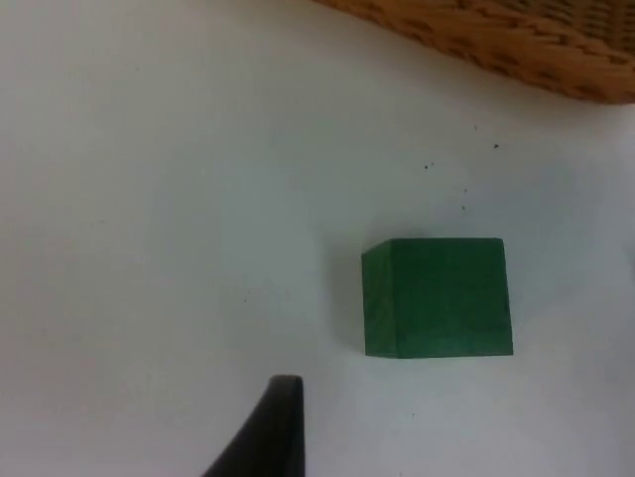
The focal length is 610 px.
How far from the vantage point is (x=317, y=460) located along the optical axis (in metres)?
0.274

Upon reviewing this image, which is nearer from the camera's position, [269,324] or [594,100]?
[269,324]

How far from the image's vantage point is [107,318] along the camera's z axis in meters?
0.270

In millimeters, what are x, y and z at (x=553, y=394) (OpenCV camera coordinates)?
(113, 70, 299)

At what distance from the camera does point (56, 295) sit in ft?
0.879

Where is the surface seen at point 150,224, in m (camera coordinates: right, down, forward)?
(-0.079, -0.012, 0.281)

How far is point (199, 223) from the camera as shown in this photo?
285mm

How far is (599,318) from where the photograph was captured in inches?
12.24

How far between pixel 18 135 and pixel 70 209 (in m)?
0.041

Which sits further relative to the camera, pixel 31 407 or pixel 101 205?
pixel 101 205

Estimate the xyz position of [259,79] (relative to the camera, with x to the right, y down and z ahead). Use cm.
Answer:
(-3.1, -8.4, 30.3)

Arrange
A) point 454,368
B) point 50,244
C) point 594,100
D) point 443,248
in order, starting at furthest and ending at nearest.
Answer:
1. point 594,100
2. point 454,368
3. point 50,244
4. point 443,248

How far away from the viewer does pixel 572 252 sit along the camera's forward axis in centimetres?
31.5

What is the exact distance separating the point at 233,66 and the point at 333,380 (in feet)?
0.525

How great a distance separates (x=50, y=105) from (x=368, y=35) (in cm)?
16.0

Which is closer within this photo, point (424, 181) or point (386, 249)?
point (386, 249)

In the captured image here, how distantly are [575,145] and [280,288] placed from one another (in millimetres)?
177

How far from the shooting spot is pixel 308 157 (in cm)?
30.0

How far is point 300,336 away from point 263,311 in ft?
0.068

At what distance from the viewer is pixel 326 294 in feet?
0.947

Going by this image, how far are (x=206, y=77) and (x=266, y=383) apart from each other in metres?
0.150

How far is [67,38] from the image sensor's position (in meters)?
0.290

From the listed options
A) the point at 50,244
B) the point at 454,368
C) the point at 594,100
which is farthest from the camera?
the point at 594,100
